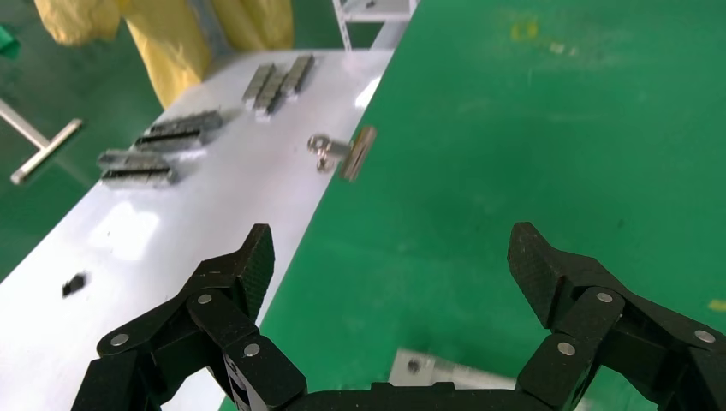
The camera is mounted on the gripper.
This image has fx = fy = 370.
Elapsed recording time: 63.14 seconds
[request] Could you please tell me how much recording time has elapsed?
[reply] The elapsed recording time is 63.14 seconds.
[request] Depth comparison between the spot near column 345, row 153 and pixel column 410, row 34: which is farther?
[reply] pixel column 410, row 34
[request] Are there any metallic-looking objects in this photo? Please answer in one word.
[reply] Yes
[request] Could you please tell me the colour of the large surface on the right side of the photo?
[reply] The large surface on the right is green.
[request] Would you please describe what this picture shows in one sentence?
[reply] A black two-fingered gripper is held above a work area with a green surface and a white surface, where several grey blocky pieces and a shiny metal part are resting.
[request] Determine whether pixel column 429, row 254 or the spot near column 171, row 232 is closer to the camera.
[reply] pixel column 429, row 254
